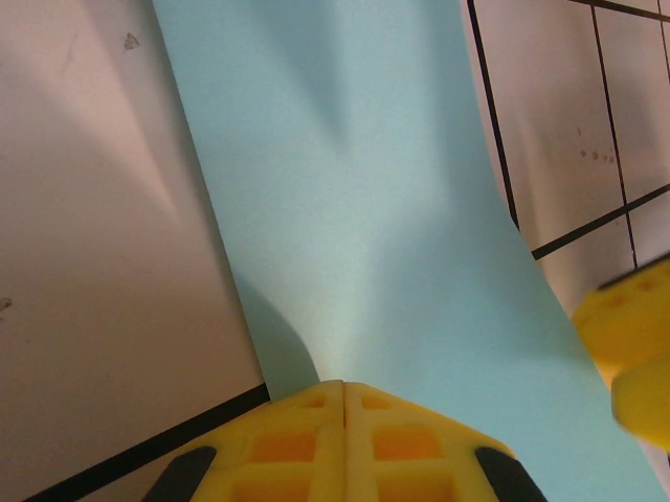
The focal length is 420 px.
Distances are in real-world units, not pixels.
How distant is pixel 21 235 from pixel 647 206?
26.8 centimetres

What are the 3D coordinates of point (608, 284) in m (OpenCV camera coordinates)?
(0.102, 0.012, 0.152)

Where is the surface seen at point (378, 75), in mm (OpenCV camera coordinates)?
(12, -48, 110)

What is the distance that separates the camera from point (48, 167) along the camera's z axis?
0.220 feet

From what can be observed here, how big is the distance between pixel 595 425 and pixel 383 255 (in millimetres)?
135

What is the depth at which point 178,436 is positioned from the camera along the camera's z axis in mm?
76

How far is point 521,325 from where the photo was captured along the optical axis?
0.471ft

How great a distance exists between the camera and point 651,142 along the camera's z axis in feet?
0.753

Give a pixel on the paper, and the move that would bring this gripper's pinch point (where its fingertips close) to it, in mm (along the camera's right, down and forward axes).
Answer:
(356,188), offset (4, -50, 10)

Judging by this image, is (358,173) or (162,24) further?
(358,173)

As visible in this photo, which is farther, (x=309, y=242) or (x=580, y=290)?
(x=580, y=290)

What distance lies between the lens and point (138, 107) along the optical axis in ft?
0.247

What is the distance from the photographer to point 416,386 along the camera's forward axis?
11.2cm

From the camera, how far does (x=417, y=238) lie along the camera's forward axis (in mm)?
116

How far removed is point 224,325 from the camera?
83 mm

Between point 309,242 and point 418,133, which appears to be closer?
point 309,242

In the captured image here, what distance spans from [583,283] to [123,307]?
17.3 centimetres

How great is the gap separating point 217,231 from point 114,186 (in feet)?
0.065
